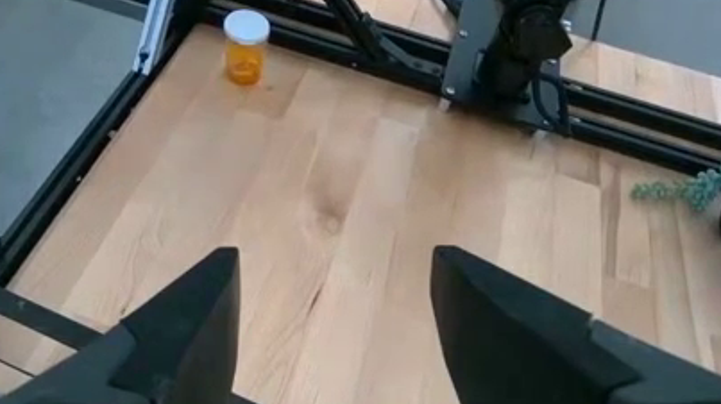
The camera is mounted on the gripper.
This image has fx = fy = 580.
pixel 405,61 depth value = 65 centimeters
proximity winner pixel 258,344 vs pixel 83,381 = pixel 83,381
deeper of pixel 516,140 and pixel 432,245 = pixel 516,140
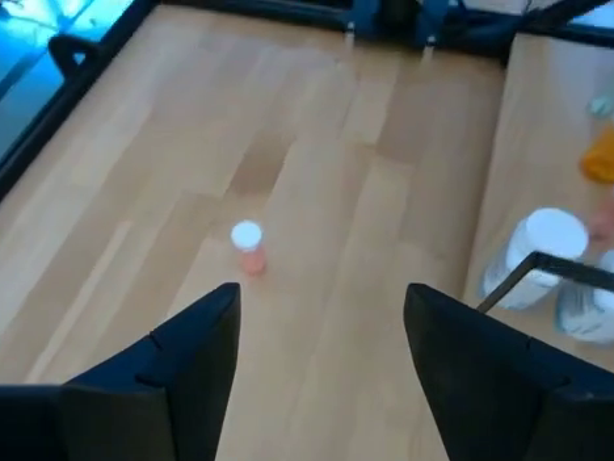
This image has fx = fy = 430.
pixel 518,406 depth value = 6 centimeters
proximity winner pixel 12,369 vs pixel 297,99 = pixel 12,369
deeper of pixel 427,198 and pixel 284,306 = pixel 427,198
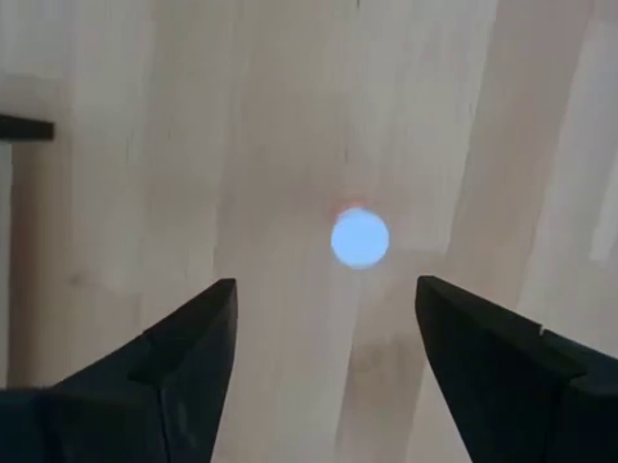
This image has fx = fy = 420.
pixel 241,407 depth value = 28 centimeters
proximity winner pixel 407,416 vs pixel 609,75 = pixel 609,75
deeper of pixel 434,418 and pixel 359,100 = pixel 434,418
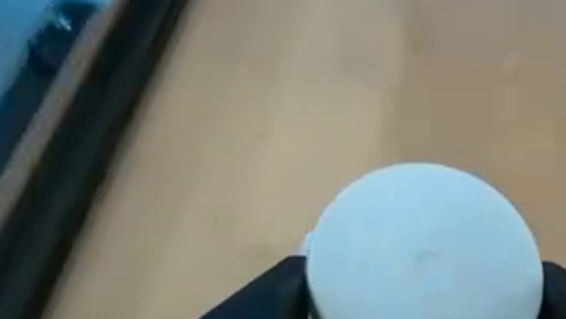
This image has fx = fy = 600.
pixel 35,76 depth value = 74 centimeters
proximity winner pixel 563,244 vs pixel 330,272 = pixel 330,272
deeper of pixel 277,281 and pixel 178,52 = pixel 178,52
